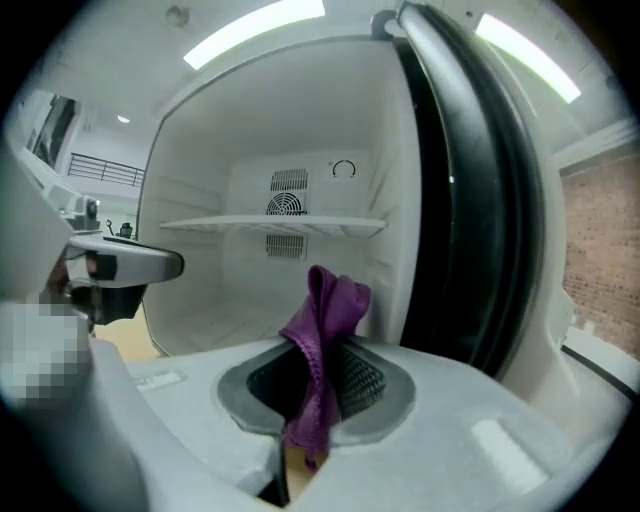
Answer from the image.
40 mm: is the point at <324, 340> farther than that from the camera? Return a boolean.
true
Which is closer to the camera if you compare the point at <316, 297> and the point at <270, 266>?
the point at <316, 297>
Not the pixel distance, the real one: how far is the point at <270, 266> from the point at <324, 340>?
237 mm
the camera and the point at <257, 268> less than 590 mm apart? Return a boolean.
true
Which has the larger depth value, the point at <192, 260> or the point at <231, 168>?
the point at <231, 168>
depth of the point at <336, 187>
280 mm
